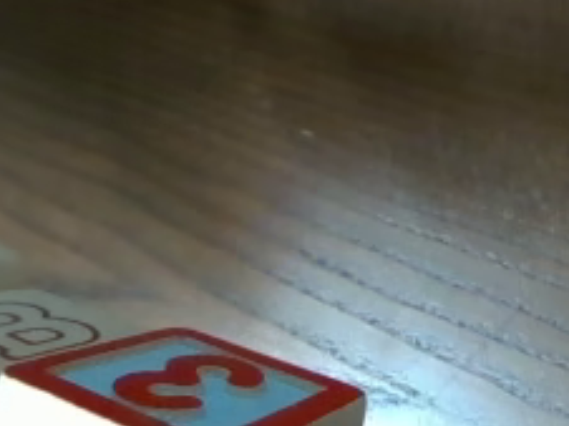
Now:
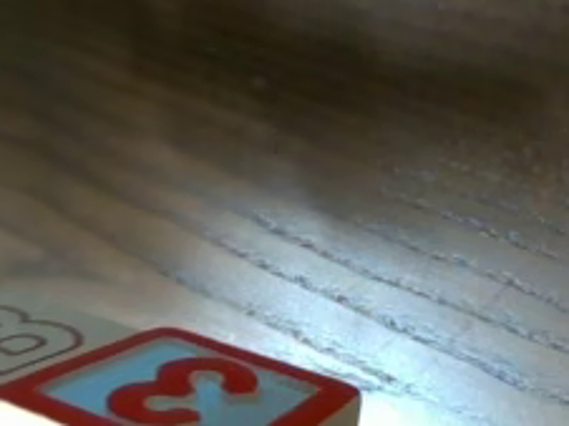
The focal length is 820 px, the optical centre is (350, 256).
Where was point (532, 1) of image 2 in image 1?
[539, 67]
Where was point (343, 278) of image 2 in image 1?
[375, 303]
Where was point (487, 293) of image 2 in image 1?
[500, 317]
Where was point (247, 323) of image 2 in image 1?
[291, 341]
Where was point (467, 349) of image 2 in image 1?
[482, 366]
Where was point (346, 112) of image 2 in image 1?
[380, 159]
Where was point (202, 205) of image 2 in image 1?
[255, 238]
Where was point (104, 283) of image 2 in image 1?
[167, 305]
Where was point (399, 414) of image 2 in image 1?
[423, 425]
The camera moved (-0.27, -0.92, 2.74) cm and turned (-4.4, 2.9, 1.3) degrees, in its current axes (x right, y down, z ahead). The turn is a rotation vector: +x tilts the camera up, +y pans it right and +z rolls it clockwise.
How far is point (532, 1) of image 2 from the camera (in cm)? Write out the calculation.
Same point in image 1: (539, 67)
Lens distortion: small
Corrected for the turn = (539, 67) rotated by (4.4, -2.9, -1.3) degrees = (494, -2)
Shift in x = 494 − 532 = -38 px
Pixels from centre = 494 − 350 = 144 px
Depth = (focal length × move right − pixels from centre × move ahead) ÷ shift = (820 × (-0.27) − 144 × 2.74) ÷ (-38) = (-221.4 − 394.56) ÷ (-38) = -615.96 ÷ (-38) = 16.2 cm
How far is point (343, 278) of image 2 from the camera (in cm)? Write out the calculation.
Same point in image 1: (375, 303)
Lens distortion: small
Corrected for the turn = (375, 303) rotated by (4.4, -2.9, -1.3) degrees = (334, 240)
Shift in y = 240 − 278 = -38 px
Pixels from centre = 240 − 256 = -16 px
Depth = (focal length × move down − pixels from centre × move ahead) ÷ shift = (820 × (-0.92) − (-16) × 2.74) ÷ (-38) = (-754.4 − (-43.84)) ÷ (-38) = -710.56 ÷ (-38) = 18.7 cm
